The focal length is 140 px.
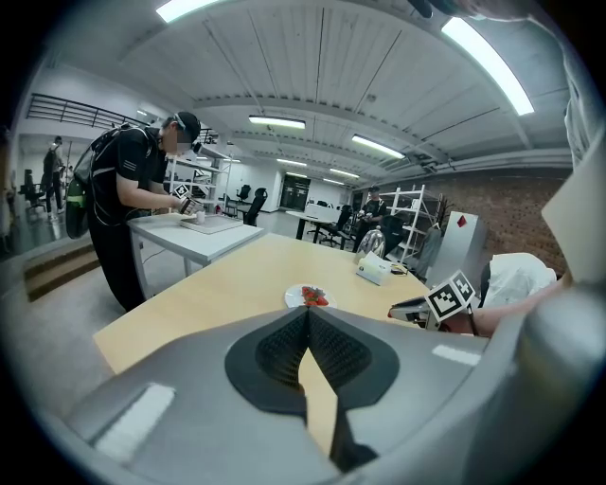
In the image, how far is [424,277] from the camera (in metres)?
2.17

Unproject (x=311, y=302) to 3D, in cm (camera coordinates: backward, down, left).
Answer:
(-35.3, 17.0, -1.6)

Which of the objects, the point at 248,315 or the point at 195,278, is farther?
the point at 195,278

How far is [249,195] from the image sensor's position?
16.648ft

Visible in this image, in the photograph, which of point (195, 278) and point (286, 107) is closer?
point (195, 278)

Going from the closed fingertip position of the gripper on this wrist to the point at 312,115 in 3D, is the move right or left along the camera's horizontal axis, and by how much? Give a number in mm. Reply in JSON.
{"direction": "right", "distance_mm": 156}

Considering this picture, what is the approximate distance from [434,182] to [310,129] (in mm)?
3351

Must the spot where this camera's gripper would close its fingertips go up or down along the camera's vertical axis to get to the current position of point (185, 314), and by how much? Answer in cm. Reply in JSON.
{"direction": "down", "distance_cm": 11.8}

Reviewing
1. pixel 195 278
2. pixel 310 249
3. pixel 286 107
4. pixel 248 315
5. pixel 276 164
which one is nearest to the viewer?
pixel 248 315

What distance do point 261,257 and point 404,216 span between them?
411.1 centimetres

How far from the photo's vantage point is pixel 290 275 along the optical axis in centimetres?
52.4

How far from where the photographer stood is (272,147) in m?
4.41

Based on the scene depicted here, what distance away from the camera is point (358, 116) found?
2027 mm

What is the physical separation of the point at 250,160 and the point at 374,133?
4272mm

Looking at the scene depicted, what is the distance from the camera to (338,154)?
3.91 m

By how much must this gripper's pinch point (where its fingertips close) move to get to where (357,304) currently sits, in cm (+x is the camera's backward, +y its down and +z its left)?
(-31.2, 16.3, -16.2)

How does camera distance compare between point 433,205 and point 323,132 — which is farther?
point 323,132

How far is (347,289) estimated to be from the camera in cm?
50.2

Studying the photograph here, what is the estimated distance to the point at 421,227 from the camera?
293.3 centimetres

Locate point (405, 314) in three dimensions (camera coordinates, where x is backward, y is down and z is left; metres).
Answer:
(-0.270, 0.179, -0.236)

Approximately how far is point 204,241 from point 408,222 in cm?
420.8

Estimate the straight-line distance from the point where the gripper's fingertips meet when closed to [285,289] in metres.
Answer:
0.35

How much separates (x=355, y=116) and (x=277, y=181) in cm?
360.9

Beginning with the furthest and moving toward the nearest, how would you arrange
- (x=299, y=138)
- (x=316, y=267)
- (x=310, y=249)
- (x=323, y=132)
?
1. (x=299, y=138)
2. (x=323, y=132)
3. (x=310, y=249)
4. (x=316, y=267)

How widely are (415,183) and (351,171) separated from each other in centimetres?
214.7

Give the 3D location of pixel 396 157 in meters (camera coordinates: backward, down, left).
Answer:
(-3.178, -2.166, -2.465)

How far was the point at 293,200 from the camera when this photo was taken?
16.887 ft
